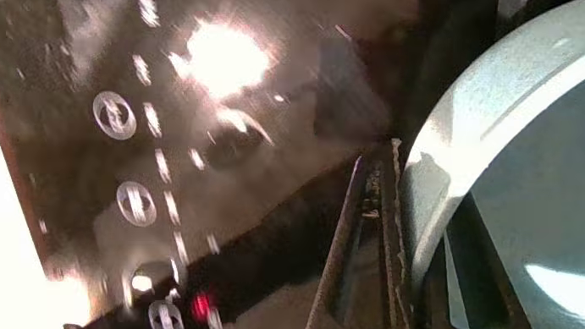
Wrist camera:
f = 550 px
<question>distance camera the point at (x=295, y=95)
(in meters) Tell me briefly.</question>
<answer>The camera is separated from the point at (x=295, y=95) by 0.162 m.</answer>
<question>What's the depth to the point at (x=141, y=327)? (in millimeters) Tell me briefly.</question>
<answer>From the lens, the point at (x=141, y=327) is about 211 mm away.</answer>
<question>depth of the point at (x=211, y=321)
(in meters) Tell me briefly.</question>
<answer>The distance between the lens and the point at (x=211, y=321) is 0.202 m.</answer>
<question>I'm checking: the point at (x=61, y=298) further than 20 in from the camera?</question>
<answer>nope</answer>
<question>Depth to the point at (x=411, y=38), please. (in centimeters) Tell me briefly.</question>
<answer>Relative to the camera, the point at (x=411, y=38) sits at a depth of 14.8 cm.</answer>
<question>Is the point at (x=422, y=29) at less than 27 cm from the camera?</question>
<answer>yep</answer>
